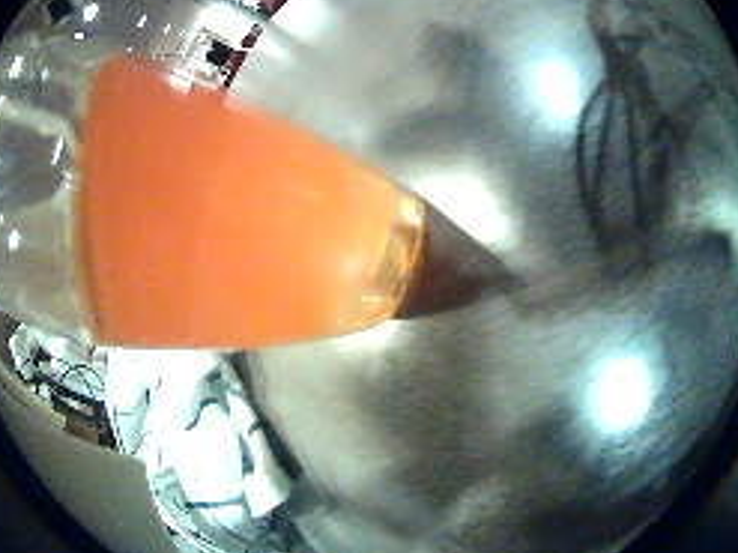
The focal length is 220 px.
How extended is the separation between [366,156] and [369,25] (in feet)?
0.271

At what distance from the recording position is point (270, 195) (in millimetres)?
20

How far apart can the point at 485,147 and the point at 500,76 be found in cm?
2.1

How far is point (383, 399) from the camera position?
55 millimetres

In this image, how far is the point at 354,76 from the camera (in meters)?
0.069

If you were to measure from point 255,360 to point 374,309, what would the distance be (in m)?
0.086

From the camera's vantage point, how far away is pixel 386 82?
5.8cm

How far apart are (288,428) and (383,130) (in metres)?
0.117

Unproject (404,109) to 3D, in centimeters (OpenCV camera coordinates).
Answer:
(1.1, -4.8, 5.3)

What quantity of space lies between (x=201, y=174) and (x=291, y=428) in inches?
3.88

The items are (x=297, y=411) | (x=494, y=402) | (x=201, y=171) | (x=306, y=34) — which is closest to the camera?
(x=201, y=171)

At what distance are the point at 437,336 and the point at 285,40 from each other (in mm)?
303

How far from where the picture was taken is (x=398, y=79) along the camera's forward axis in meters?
0.055

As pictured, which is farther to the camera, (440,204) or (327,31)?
(327,31)

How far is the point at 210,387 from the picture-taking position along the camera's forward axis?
0.103 m

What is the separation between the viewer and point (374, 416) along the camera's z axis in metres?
0.056

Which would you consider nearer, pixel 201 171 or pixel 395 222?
pixel 201 171

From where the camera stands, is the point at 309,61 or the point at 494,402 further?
the point at 309,61

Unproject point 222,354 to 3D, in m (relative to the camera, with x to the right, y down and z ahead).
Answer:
(-0.078, 0.046, 0.108)

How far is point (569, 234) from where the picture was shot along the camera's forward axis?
1.25 inches

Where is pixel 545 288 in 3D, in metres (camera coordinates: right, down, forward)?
(0.032, 0.004, 0.035)

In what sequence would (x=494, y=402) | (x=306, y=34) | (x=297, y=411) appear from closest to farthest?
1. (x=494, y=402)
2. (x=297, y=411)
3. (x=306, y=34)

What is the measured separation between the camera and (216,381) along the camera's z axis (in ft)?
0.347
